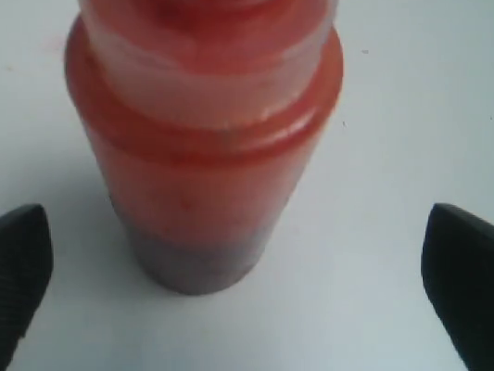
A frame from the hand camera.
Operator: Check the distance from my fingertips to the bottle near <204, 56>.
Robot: 5.8 cm.
